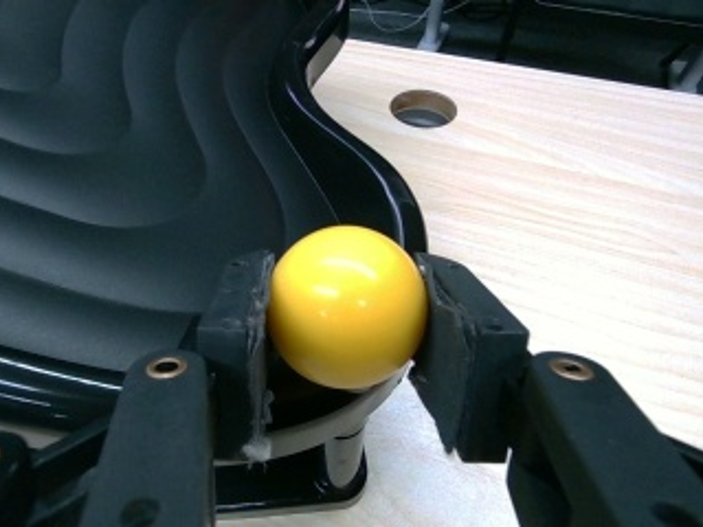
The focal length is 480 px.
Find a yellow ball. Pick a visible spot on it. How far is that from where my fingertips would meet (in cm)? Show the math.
Where the fingertips would meet: at (337, 300), depth ≈ 11.2 cm
Yellow ball: at (348, 306), depth ≈ 8.7 cm
Ahead = object depth − fingertip depth = 8.7 − 11.2 = -2.5 cm
Right of the fingertips ≈ 0.0 cm
Down from the fingertips ≈ -0.1 cm
Straight-line distance = √(ahead² + right² + down²) = √((-2.5)² + 0.0² + (-0.1)²) = 2.5 cm
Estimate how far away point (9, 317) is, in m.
0.116
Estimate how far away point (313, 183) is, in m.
0.185
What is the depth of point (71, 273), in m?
0.130
